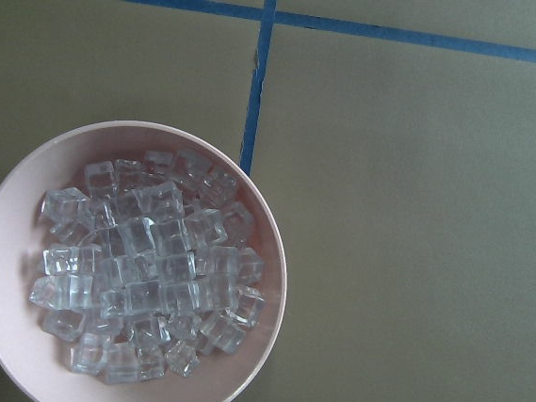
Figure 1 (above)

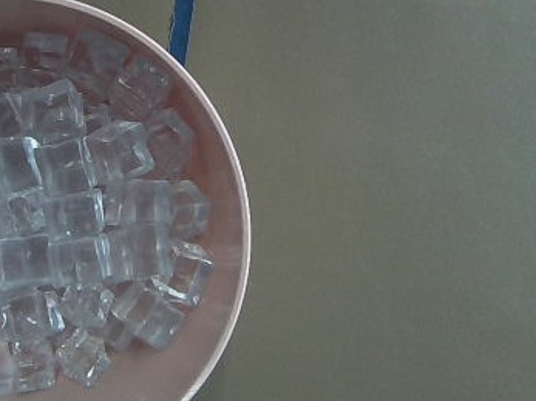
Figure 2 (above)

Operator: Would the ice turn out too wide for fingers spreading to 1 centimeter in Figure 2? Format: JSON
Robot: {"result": true}
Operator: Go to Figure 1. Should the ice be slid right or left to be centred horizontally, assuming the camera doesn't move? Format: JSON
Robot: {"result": "right"}
